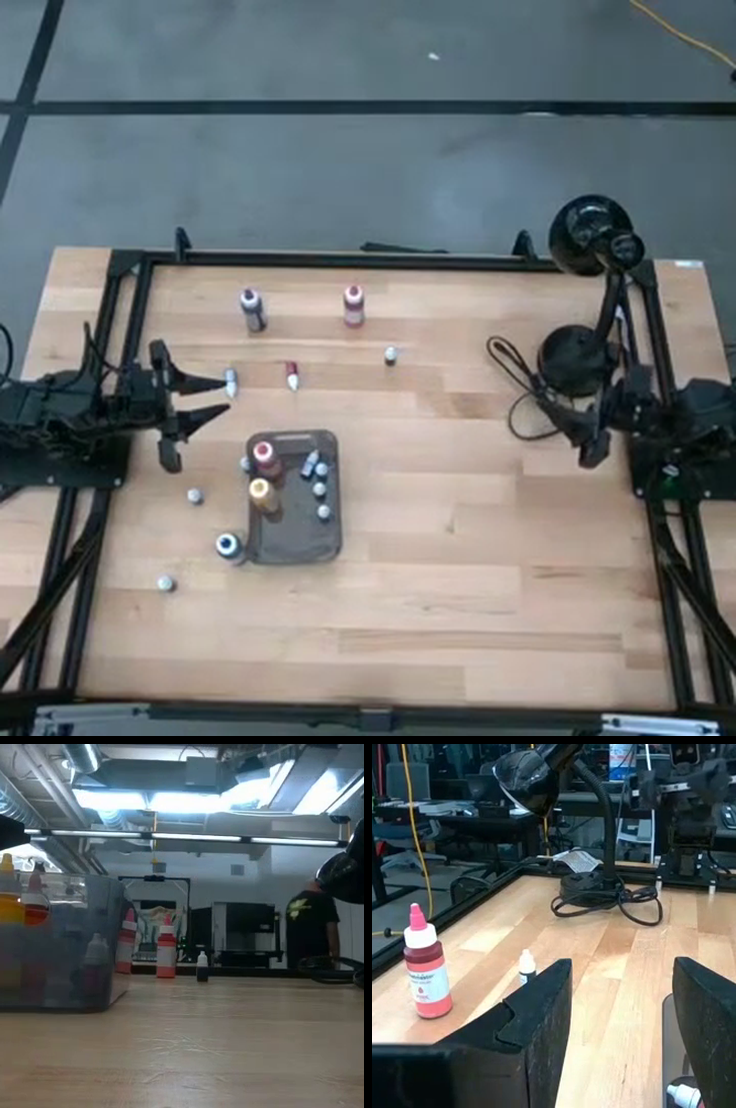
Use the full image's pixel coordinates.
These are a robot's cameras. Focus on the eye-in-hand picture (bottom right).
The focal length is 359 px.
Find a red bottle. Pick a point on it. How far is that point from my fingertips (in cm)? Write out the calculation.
Where the fingertips would meet: at (626, 975), depth ≈ 11.0 cm
Red bottle: at (425, 967), depth ≈ 34.2 cm
Ahead = object depth - fingertip depth = 34.2 - 11.0 = 23.2 cm
Right of the fingertips ≈ -17.2 cm
Down from the fingertips ≈ 3.3 cm
Total distance = √(ahead² + right² + down²) = √(23.2² + (-17.2)² + 3.3²) = 29.1 cm
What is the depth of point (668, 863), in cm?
82.7
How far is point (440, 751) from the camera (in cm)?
367.0
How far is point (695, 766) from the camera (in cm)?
55.5
